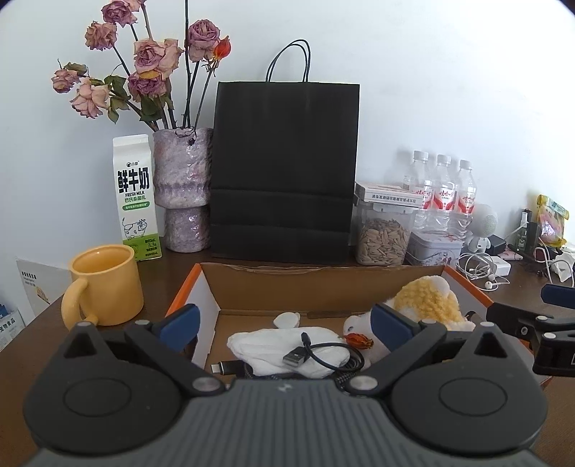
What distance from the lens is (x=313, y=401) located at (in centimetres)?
5.3

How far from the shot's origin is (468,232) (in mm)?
544

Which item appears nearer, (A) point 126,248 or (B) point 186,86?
(A) point 126,248

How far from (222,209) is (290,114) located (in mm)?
210

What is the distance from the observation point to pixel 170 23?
0.436m

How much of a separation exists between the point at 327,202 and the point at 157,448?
1.470 feet

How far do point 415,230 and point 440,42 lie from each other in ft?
1.546

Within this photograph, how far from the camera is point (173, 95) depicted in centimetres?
48.5

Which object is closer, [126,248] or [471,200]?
[126,248]

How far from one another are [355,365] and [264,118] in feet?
1.314

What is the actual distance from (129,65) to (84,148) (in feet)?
0.832

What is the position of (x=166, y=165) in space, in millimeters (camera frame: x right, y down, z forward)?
(-214, -135, 437)

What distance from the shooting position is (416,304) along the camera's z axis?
0.629ft

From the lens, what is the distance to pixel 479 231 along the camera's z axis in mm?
520

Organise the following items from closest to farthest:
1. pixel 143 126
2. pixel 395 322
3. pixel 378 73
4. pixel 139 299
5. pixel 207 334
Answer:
pixel 395 322 → pixel 207 334 → pixel 139 299 → pixel 378 73 → pixel 143 126

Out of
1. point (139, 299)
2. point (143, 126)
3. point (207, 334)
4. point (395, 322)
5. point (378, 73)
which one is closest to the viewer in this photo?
point (395, 322)

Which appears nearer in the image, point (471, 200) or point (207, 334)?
point (207, 334)

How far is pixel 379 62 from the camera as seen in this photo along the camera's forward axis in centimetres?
46.5

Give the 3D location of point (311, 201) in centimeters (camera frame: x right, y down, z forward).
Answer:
(4.5, -6.7, 46.1)

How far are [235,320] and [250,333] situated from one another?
0.345 feet

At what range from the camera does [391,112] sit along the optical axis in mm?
502

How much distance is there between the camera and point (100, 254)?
31.6cm

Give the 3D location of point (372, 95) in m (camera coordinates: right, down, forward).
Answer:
(0.184, -0.308, 0.493)
